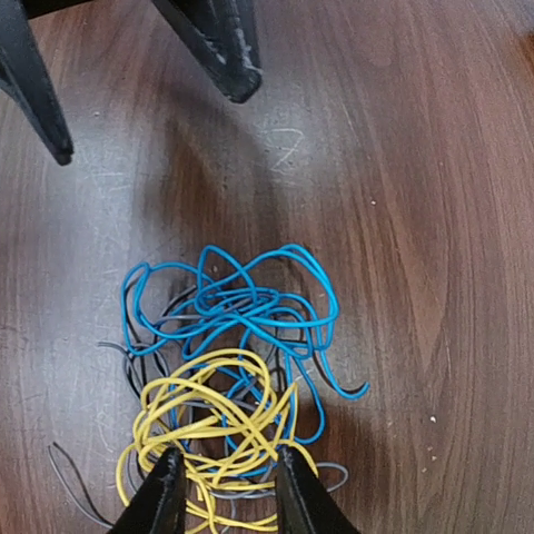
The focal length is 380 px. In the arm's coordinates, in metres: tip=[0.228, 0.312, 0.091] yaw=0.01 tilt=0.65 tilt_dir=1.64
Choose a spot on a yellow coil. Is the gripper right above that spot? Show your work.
Yellow coil: at (210, 475)
Where the gripper would land: (238, 420)
Offset right in the image ~ -0.011 m
Offset up in the image ~ -0.021 m
Image right, in the arm's axes = (cos(yaw), sin(yaw)) = (cos(0.01), sin(0.01)) = (1.000, 0.010)
Image up, in the arm's axes = (-sin(yaw), cos(yaw)) = (-0.010, 1.000)
Move = offset right * image right + offset up * image up = -0.011 * (1.000, 0.010) + (-0.021) * (-0.010, 1.000) = (-0.011, -0.021) m
Goal = tip + move = (0.228, 0.312) + (-0.011, -0.021) = (0.217, 0.291) m
Length of the move = sqrt((-0.011)**2 + (-0.021)**2) = 0.024 m
Lined up (within 0.02 m)? 0.024 >= 0.02, so no
